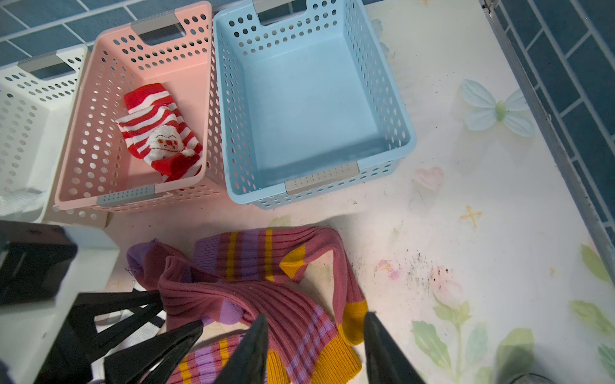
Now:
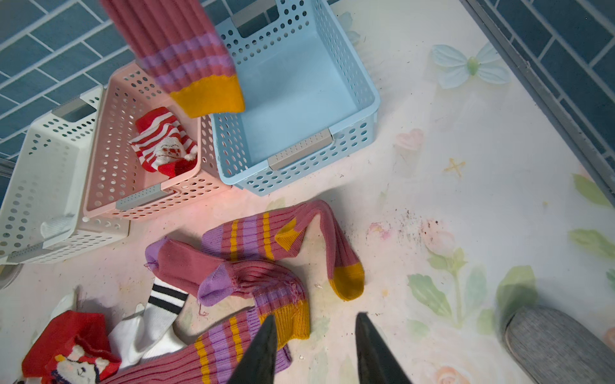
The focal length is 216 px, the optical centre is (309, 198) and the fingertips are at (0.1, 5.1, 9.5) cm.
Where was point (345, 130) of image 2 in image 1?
[373, 166]
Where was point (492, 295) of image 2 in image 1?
[491, 353]
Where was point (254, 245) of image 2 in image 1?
[253, 263]
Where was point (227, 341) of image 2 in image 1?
[215, 365]
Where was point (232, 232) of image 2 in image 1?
[230, 245]
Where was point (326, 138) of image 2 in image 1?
[353, 172]
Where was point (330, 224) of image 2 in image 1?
[343, 260]
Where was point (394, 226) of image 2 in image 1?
[404, 267]
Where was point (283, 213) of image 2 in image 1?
[288, 233]
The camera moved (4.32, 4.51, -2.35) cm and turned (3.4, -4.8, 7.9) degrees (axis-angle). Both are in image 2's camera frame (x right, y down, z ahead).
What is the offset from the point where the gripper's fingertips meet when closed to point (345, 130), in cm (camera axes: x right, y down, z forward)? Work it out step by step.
Match in image 1: (373, 166)
Lens distortion: small
Corrected for the turn = (373, 166) rotated by (-3.4, 4.8, -7.9) degrees = (388, 168)
Disparity in x = 388 - 345 = 43 px
Pixels from centre = 388 - 309 = 79 px
Depth = (focal length × move right - pixels from centre × move ahead) / disparity = (216 × 4.32 - 79 × (-2.35)) / 43 = (933.12 - (-185.65)) / 43 = 1118.77 / 43 = 26.0 cm
Right of the camera ≈ 4.3 cm
Down from the camera ≈ -7.7 cm
From the fingertips = (right, down, depth) - fingertips = (4.3, -7.7, 26.0) - (0.1, 5.1, 9.5) = (4.2, -12.8, 16.5) cm
Is that point where the fingertips would close? no
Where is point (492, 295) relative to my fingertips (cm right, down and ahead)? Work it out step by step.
Match in image 1: (491, 353)
Lens distortion: small
Corrected for the turn = (491, 353) rotated by (-3.4, 4.8, -7.9) degrees = (558, 356)
Disparity in x = 558 - 492 = 66 px
Pixels from centre = 558 - 309 = 249 px
Depth = (focal length × move right - pixels from centre × move ahead) / disparity = (216 × 4.32 - 249 × (-2.35)) / 66 = (933.12 - (-585.15)) / 66 = 1518.27 / 66 = 23.0 cm
Right of the camera ≈ 19.5 cm
Down from the camera ≈ 9.6 cm
From the fingertips = (right, down, depth) - fingertips = (19.5, 9.6, 23.0) - (0.1, 5.1, 9.5) = (19.4, 4.5, 13.5) cm
Is that point where the fingertips would close? no
